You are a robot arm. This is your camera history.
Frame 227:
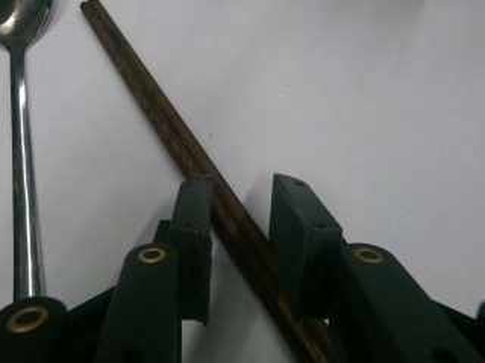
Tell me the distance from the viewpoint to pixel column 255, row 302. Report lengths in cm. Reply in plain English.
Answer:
Pixel column 255, row 302 sits 10.1 centimeters from the camera.
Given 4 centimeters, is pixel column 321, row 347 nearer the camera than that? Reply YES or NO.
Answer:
NO
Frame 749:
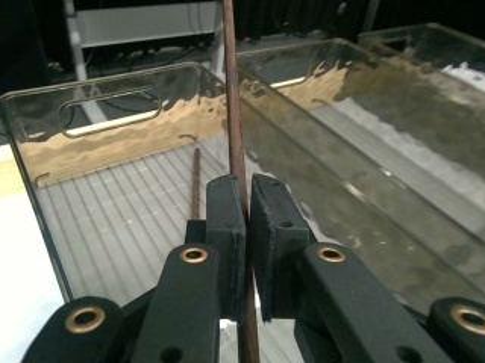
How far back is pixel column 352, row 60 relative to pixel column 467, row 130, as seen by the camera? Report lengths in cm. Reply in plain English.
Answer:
Along the depth axis, pixel column 352, row 60 lies beyond pixel column 467, row 130 by 6.3 centimeters.
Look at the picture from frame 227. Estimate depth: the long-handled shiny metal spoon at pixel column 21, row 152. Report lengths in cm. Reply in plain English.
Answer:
Relative to the camera, the long-handled shiny metal spoon at pixel column 21, row 152 sits at a depth of 11.4 centimeters.
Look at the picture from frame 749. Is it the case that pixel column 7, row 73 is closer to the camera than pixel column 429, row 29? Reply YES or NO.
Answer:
NO
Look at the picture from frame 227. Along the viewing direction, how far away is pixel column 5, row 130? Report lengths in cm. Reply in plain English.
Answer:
Along the camera's viewing axis, pixel column 5, row 130 is 11.7 centimeters out.
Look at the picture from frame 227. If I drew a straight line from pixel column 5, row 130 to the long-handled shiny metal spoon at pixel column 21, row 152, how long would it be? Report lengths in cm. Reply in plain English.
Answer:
distance from pixel column 5, row 130 to the long-handled shiny metal spoon at pixel column 21, row 152 is roughly 1.3 centimeters
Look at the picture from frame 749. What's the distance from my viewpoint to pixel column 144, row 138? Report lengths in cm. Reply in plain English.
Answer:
The depth at pixel column 144, row 138 is 29.4 centimeters.
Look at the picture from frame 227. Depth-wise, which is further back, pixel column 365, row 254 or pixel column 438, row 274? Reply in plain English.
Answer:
Of pixel column 365, row 254 and pixel column 438, row 274, the one sitting further away is pixel column 438, row 274.
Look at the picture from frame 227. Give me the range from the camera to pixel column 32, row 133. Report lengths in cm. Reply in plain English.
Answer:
The z-distance from the camera to pixel column 32, row 133 is 11.8 centimeters.
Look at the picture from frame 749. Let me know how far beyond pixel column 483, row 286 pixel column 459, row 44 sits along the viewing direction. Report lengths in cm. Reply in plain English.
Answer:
Compared with pixel column 483, row 286, pixel column 459, row 44 is farther from the lens by 27.7 centimeters.
